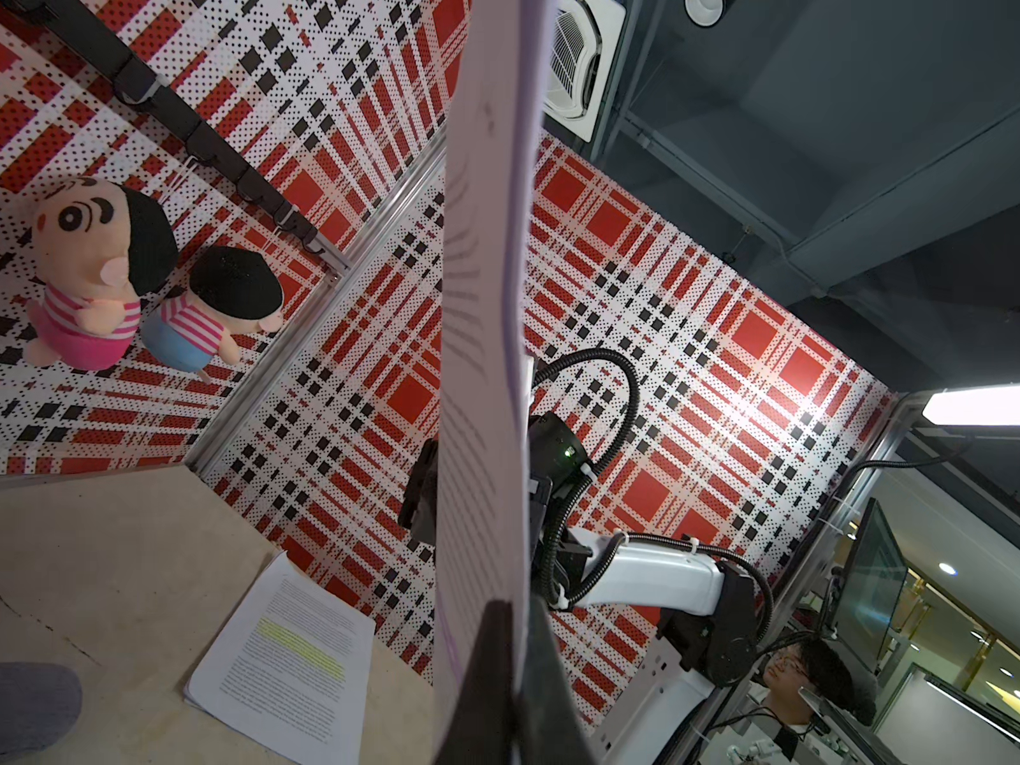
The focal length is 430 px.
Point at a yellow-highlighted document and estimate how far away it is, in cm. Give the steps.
Location: (281, 676)
Endpoints: (228, 622), (363, 713)
Size in pixels = sqrt((363 - 228)^2 + (713 - 622)^2) = 163 px
Actual size: about 21.6 cm
Distance from the camera = focal length * actual size / size in pixels = 430 * 21.6 / 163 = 57.0 cm
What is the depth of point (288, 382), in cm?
87.6
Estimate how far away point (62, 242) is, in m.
0.377
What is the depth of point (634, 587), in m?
0.427
